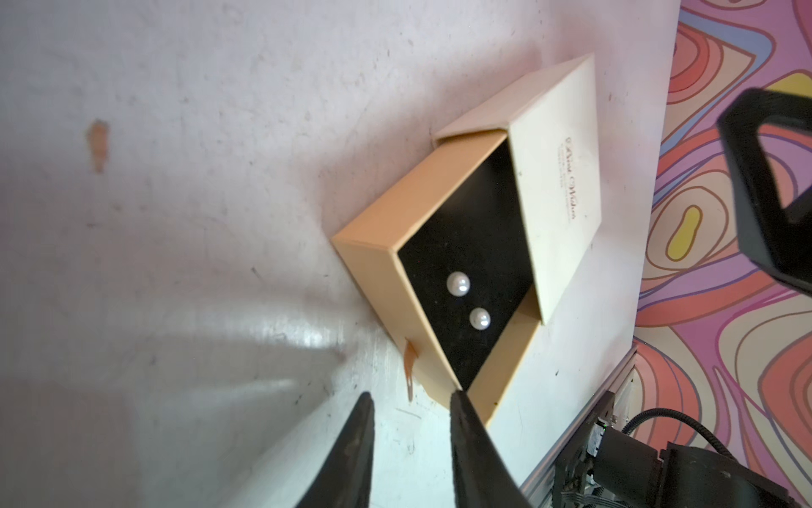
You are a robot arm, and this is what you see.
The Euclidean distance from the gripper fingertips to the earrings near (459, 284) is 0.043 m.
